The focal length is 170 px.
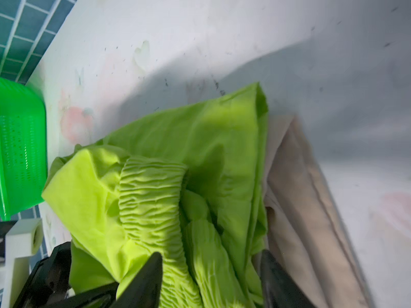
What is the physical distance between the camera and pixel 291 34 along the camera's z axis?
0.132m

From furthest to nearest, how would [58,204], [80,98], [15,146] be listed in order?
[15,146] → [80,98] → [58,204]

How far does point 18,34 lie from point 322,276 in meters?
0.679

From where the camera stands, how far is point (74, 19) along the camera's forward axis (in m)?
0.333

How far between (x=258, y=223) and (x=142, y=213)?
0.078 metres

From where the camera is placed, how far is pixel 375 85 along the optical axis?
0.348 feet

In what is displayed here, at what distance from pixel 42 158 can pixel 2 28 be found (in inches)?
11.41

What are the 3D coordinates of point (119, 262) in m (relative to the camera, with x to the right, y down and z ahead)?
(-0.066, 0.079, 0.133)

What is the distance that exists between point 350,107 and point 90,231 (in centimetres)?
23.3

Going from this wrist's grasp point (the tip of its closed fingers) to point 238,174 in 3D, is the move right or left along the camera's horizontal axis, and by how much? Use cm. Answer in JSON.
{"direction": "right", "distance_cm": 2.2}

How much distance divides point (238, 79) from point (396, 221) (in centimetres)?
14.7

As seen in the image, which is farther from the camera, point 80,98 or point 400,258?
point 80,98

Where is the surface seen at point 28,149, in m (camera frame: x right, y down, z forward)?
(-0.462, -0.012, 0.462)

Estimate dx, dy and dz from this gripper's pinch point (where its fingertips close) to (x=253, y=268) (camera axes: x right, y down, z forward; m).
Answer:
(0.030, 0.015, 0.015)

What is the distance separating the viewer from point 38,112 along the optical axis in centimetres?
45.8

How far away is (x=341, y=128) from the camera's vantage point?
118 mm

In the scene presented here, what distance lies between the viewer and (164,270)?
0.335 feet

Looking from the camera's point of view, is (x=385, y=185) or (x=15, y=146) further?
(x=15, y=146)

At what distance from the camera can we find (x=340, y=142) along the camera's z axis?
11.9cm

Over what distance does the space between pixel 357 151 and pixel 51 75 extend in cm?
58.7

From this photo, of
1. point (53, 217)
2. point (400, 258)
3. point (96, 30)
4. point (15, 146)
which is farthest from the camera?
point (53, 217)

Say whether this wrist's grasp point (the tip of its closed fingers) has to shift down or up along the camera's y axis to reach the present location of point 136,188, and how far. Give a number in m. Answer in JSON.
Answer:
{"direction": "up", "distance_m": 0.033}

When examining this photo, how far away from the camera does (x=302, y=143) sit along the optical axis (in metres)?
0.132

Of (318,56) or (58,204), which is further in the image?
(58,204)

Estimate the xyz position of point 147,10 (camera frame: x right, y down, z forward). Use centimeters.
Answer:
(-7.2, -16.6, 22.2)

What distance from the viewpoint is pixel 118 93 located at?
0.273m

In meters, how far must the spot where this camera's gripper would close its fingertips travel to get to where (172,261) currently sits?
0.023
